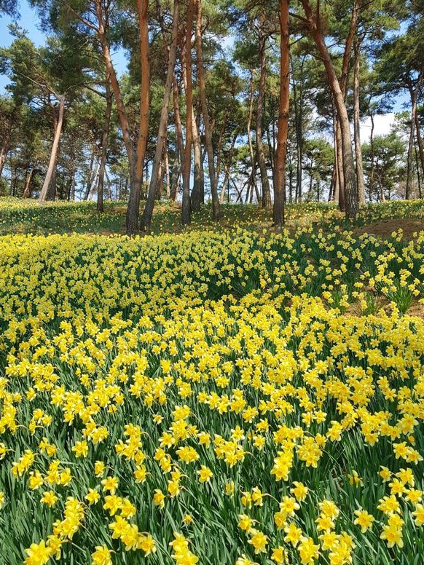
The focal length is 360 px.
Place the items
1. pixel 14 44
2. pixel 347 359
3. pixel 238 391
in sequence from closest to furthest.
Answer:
pixel 238 391, pixel 347 359, pixel 14 44

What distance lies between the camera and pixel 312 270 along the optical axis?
224 inches

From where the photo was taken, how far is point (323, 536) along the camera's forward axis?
1.26 m

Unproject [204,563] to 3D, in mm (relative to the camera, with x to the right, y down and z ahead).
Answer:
(-29, 1066, 1351)

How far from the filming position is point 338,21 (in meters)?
15.0

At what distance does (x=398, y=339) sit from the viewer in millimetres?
2954

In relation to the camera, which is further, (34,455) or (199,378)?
(199,378)

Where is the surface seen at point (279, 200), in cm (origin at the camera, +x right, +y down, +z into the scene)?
(200, -244, 1071)

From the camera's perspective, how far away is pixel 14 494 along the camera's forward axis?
183cm

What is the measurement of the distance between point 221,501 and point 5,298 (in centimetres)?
458

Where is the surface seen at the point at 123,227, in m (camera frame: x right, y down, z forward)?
(-3.40, -2.11, 13.70)

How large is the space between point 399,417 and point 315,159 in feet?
125

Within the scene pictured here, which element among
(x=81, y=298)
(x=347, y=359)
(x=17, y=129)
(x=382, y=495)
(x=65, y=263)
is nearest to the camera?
(x=382, y=495)

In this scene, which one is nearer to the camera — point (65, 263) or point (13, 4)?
point (65, 263)

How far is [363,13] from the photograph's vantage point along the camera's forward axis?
14.8 meters

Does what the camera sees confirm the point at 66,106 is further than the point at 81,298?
Yes

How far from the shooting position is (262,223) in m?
12.1

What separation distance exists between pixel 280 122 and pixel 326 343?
8.68m

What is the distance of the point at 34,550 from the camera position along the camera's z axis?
4.14 ft

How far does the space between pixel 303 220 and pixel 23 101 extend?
23.1 m

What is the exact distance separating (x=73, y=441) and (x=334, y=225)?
8676 millimetres

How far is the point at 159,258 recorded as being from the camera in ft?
22.8

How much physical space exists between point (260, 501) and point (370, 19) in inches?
753
